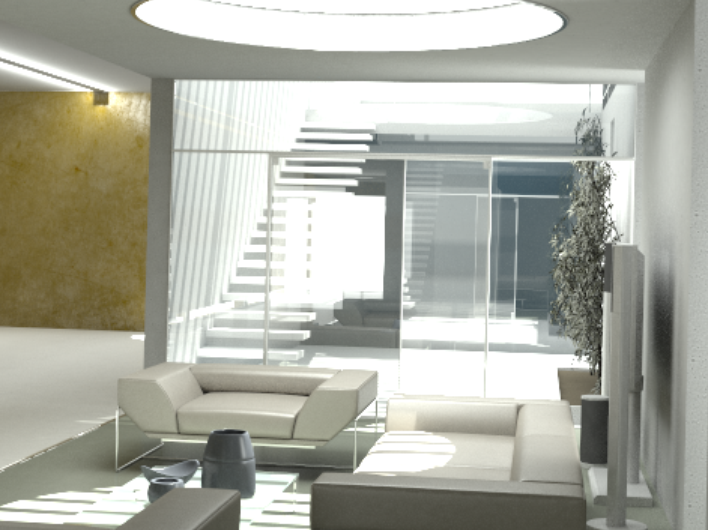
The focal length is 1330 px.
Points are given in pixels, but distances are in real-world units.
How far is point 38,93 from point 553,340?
7.85 meters

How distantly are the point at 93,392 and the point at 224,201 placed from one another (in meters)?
2.29

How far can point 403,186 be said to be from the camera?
34.7ft

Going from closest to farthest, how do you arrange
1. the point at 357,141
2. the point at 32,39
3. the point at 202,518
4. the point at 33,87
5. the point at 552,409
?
the point at 202,518 → the point at 552,409 → the point at 357,141 → the point at 32,39 → the point at 33,87

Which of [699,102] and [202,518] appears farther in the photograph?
[699,102]

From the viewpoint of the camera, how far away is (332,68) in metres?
9.86

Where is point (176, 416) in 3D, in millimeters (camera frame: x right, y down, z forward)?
(-1071, 914, 8081)

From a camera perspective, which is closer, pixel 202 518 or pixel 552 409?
pixel 202 518

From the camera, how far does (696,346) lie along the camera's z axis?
6.44m

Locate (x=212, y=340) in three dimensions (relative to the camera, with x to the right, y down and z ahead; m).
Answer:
(-1.15, 0.61, 10.85)

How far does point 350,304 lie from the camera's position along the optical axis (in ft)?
34.9

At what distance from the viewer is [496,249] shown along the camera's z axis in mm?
16607

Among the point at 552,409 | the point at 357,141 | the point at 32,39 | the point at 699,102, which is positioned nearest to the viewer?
the point at 699,102

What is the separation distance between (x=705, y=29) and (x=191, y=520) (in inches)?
142

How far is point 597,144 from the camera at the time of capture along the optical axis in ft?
34.1

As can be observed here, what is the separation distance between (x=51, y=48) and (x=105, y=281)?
519cm

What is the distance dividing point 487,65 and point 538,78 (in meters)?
0.90

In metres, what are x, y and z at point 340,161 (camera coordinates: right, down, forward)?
(-0.11, -0.83, 10.63)

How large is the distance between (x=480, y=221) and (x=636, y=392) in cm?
289

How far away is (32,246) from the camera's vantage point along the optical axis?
18.5 meters

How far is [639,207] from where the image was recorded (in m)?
10.4

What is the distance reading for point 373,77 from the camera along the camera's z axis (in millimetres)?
10387

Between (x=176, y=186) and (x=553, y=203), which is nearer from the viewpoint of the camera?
(x=176, y=186)
